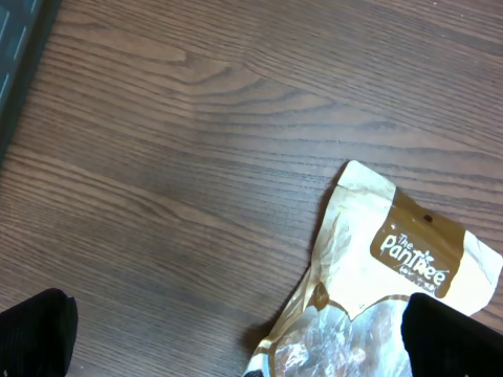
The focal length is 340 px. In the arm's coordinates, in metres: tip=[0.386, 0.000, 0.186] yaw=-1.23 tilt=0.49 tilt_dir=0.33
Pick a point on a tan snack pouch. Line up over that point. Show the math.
Tan snack pouch: pixel (399, 273)
Spot straight below the gripper: (231, 236)
Error right in the image ≈ 0.129 m
Error up in the image ≈ -0.025 m
Image right, in the arm's axes = (cos(yaw), sin(yaw)) = (cos(-1.23), sin(-1.23)) = (0.334, -0.942)
Image up, in the arm's axes = (-sin(yaw), cos(yaw)) = (0.942, 0.334)
Move = error right × image right + error up × image up = 0.129 × (0.334, -0.942) + (-0.025) × (0.942, 0.334) = (0.020, -0.130) m
Goal = tip + move = (0.386, 0.000) + (0.020, -0.130) = (0.406, -0.130) m
Distance to move = √(0.020² + (-0.130)²) = 0.132 m
Lined up to begin with (within 0.02 m)? 0.132 ≥ 0.02, so no
